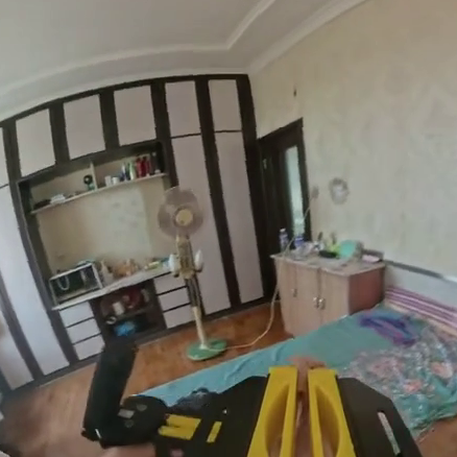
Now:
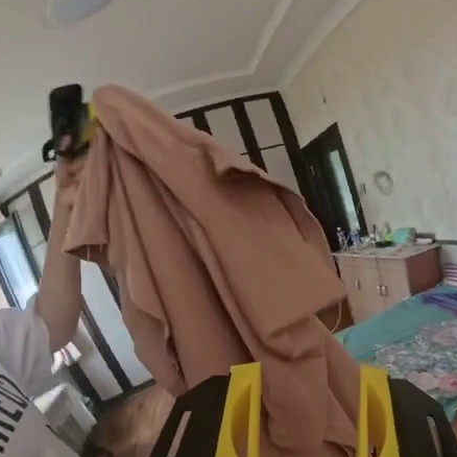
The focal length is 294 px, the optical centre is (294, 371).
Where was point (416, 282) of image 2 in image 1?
[356, 300]
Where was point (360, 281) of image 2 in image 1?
[297, 289]
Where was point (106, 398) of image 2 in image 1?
[16, 387]
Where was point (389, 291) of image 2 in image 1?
[326, 305]
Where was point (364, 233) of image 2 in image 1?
[308, 238]
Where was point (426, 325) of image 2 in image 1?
[363, 351]
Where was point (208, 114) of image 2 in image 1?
[168, 86]
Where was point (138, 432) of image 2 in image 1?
[48, 428]
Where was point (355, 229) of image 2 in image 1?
[299, 233]
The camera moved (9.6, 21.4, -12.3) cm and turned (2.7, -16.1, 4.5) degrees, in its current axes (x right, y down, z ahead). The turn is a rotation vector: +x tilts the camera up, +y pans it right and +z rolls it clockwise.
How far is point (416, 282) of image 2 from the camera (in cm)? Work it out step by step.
In image 1: (356, 300)
Lens distortion: too large to triangulate
Depth by eye ≈ 246.0 cm
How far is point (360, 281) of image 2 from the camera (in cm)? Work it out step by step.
In image 1: (297, 289)
Lens distortion: small
Without the rotation = (297, 289) rotated by (-2.7, 16.1, -4.5) degrees = (375, 298)
Disparity in y = 298 - 281 = 17 px
Pixels from centre = 298 - 371 = -73 px
Depth = (focal length · move down - pixels from centre · move ahead) / disparity = (294 · 21.4 - (-73) · (-12.3)) / 17 = (6291.6 - 897.9) / 17 = 5393.7 / 17 = 317.3 cm
